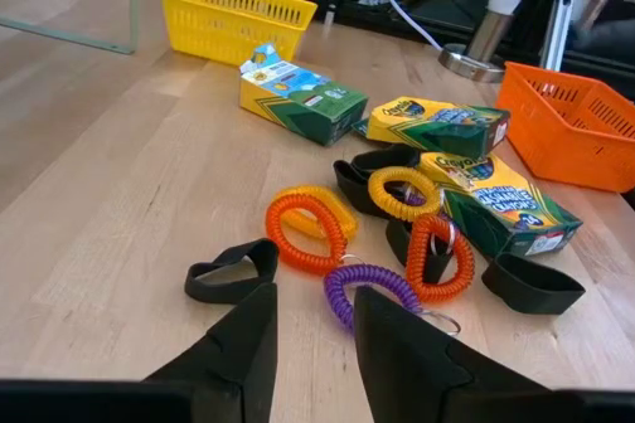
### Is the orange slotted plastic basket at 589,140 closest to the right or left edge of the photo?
right

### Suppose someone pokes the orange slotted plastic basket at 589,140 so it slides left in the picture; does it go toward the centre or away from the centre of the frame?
toward the centre

